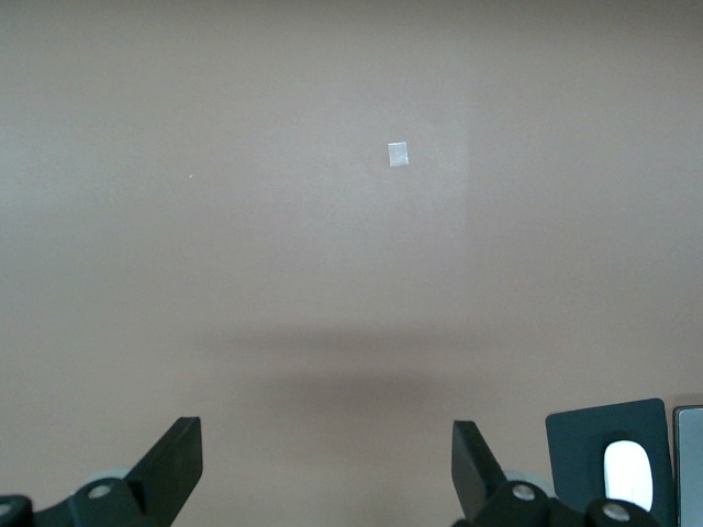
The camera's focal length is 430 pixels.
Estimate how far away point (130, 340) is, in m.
0.59
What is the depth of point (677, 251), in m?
0.56
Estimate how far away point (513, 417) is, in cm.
58.3
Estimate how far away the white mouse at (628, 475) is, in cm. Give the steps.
Real size ≈ 6.1 cm
Edges: (604, 475), (651, 475)
Size in pixels = 651 - 604 = 47 px
Distance from the camera = focal length × real size / size in pixels = 430 × 6.1 / 47 = 55.8 cm
